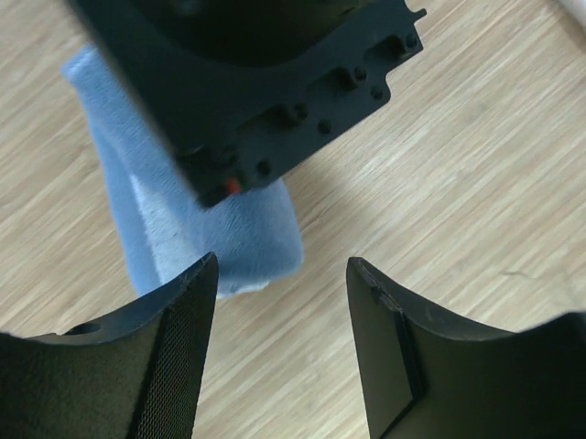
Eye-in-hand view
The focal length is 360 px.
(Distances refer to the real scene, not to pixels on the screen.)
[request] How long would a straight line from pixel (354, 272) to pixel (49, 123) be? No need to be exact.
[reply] 19 centimeters
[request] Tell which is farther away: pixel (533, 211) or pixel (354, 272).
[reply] pixel (533, 211)
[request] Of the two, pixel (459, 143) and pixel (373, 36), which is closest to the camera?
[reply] pixel (373, 36)
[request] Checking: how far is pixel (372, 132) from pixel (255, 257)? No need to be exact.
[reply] 10 centimeters
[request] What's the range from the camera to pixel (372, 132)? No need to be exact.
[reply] 21 centimeters
